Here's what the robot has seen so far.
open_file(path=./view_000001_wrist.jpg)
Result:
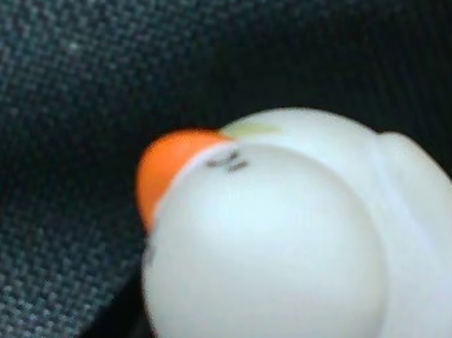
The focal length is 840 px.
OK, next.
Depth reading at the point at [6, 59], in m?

Approx. 0.118 m.

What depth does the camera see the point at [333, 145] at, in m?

Approx. 0.097 m.

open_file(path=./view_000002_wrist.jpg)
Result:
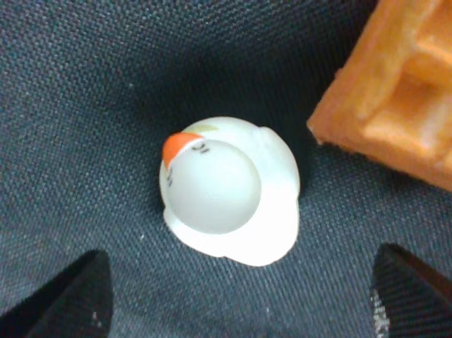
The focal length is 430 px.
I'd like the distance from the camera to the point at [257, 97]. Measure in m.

Approx. 0.142 m.

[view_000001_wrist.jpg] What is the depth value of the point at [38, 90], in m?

Approx. 0.119 m.

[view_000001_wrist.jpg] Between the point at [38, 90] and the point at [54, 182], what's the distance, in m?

Approx. 0.014 m.

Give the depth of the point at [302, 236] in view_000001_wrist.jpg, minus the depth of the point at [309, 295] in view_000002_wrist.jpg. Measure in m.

-0.080 m.

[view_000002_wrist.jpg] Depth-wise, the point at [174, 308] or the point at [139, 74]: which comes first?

The point at [139, 74].

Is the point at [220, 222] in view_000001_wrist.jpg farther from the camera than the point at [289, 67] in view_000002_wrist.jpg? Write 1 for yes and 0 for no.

0

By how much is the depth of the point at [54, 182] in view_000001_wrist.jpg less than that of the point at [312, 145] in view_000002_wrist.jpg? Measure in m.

0.025 m.

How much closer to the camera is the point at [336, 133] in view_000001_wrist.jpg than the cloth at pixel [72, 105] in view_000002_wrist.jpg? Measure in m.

0.041 m.

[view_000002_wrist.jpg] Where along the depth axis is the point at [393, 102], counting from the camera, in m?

Approx. 0.116 m.

